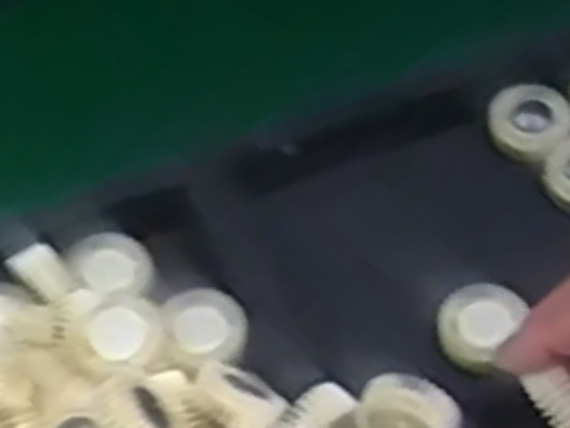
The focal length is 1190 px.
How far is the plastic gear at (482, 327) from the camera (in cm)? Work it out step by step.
Opposite edges: (502, 285), (456, 364)
Actual span: about 3.2 cm
Span in pixels = sqrt((502 - 456)^2 + (364 - 285)^2) = 91 px
Depth = focal length * actual span / span in pixels = 1190 * 3.2 / 91 = 41.8 cm
